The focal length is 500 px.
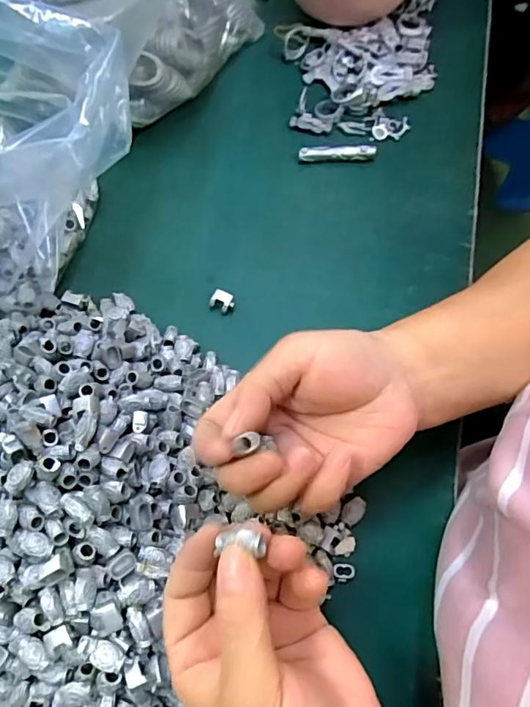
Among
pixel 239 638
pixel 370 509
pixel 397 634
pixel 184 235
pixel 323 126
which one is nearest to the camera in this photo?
pixel 239 638

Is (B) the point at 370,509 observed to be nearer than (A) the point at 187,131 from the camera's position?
Yes

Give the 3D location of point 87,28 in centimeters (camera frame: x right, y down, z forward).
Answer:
(-10.2, -18.0, 30.0)

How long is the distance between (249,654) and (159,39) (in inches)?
17.25

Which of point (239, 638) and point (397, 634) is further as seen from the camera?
point (397, 634)

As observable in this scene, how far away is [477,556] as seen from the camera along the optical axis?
254mm

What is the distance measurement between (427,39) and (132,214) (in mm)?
303

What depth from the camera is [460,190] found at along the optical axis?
1.434 ft

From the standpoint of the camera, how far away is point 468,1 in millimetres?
533

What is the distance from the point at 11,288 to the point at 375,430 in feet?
0.915

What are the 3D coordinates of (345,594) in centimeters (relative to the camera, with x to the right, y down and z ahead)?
(4.7, 14.4, 29.0)

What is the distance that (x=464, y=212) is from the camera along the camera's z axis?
0.427 metres

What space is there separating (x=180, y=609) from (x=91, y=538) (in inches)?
2.83

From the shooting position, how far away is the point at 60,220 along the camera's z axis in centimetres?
38.1

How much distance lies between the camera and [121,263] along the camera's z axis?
39.6 cm

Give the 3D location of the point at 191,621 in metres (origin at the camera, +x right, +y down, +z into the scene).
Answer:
(-0.032, 0.117, 0.203)

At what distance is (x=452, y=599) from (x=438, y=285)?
0.228m

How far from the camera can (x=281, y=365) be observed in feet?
0.809

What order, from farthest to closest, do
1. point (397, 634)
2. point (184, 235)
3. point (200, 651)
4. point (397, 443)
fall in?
point (184, 235) → point (397, 634) → point (397, 443) → point (200, 651)

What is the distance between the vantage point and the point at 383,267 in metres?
0.404

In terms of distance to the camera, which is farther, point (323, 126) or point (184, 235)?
point (323, 126)

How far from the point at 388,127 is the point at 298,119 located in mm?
75

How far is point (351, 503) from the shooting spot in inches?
12.29
